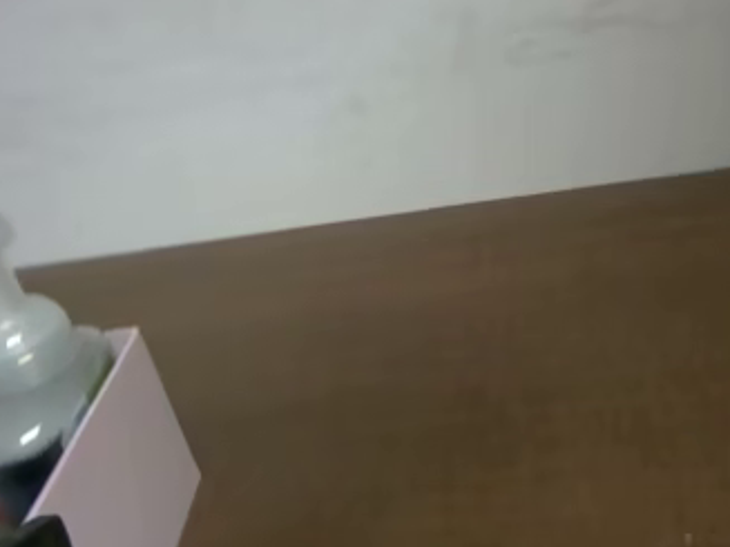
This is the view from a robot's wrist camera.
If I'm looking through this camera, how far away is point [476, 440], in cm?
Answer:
Estimated at 35.9 centimeters.
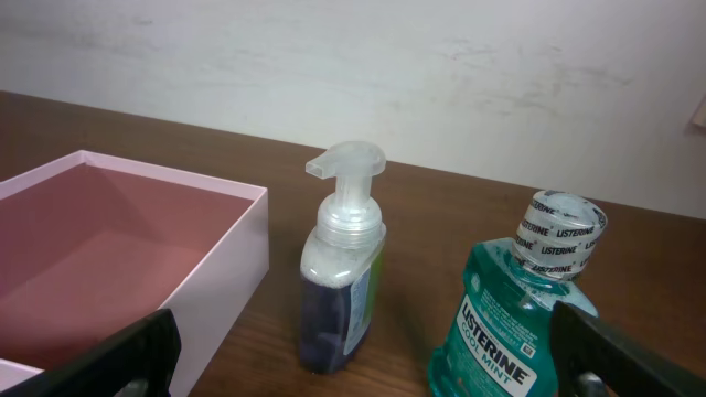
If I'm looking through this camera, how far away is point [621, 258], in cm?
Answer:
Estimated at 43.9 centimeters.
